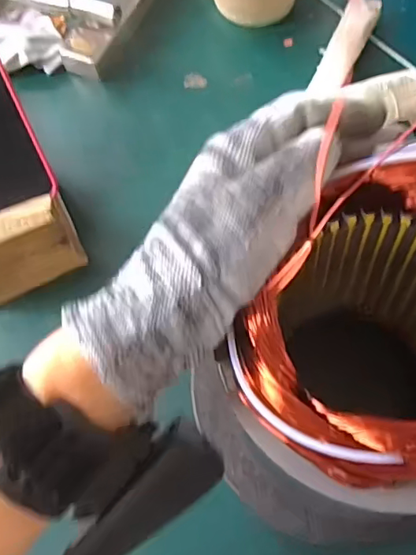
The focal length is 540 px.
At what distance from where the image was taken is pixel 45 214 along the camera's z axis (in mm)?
380

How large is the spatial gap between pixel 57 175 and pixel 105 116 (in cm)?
8.2

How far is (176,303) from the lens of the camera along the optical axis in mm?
196

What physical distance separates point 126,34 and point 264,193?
416mm

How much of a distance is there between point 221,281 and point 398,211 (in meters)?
0.114

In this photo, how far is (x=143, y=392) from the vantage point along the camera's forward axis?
206mm

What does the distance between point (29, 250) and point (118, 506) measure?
0.211 m

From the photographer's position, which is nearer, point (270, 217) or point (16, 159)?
point (270, 217)

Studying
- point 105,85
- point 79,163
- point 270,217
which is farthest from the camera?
point 105,85

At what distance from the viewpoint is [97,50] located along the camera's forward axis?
50.4cm

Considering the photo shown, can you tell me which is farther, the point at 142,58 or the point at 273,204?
the point at 142,58

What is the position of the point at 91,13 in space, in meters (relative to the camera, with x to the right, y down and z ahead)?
(-0.106, -0.244, 0.507)

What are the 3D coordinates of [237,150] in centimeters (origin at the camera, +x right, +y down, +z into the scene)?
(1.3, -5.2, 21.9)

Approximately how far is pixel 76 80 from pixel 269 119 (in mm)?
360

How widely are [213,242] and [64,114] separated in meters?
0.358

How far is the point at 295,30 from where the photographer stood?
52.8 cm

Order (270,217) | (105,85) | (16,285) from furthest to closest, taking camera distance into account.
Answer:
(105,85), (16,285), (270,217)

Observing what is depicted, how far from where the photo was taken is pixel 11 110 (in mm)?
425

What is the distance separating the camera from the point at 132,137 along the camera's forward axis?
497 mm

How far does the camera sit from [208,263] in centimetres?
19.4

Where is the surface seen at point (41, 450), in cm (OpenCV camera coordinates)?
(-5.5, 5.8, 19.4)

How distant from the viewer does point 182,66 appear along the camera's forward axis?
0.535 m

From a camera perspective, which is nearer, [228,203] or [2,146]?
[228,203]
